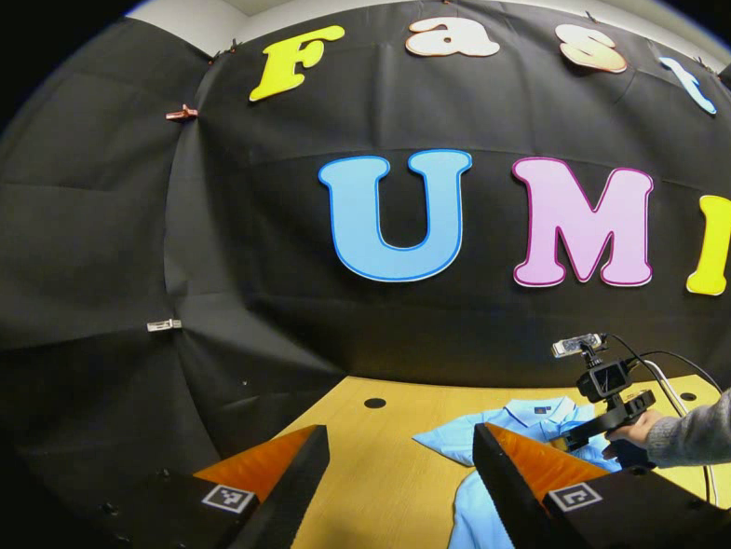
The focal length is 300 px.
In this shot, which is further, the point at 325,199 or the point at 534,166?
the point at 325,199

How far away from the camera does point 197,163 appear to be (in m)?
0.68

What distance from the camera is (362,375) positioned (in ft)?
2.65

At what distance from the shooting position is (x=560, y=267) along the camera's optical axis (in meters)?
0.50

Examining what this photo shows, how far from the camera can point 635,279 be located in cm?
43.6

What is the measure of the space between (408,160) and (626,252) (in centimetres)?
50.4

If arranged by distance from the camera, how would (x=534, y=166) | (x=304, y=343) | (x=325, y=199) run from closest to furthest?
(x=534, y=166) → (x=325, y=199) → (x=304, y=343)

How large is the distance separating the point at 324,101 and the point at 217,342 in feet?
2.38

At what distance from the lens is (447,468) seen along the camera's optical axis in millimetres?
390

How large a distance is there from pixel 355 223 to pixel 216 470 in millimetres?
567

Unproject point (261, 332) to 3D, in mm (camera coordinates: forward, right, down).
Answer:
(749, -282, 170)

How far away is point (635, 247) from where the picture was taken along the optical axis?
0.42m

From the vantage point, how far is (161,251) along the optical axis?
0.63 m

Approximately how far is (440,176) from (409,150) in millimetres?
92

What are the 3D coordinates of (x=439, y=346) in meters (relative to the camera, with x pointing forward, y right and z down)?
(0.653, 0.168, 0.188)

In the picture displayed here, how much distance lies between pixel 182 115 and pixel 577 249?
107.2 centimetres

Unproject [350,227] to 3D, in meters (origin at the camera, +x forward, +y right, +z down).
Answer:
(0.615, -0.032, -0.110)

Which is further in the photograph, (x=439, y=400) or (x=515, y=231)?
(x=439, y=400)

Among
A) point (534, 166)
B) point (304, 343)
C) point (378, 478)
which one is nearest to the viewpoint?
point (378, 478)

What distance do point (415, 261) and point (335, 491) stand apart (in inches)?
19.79

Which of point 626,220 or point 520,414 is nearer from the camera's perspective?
point 626,220

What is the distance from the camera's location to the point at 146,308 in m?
0.58

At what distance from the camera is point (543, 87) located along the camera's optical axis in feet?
1.44
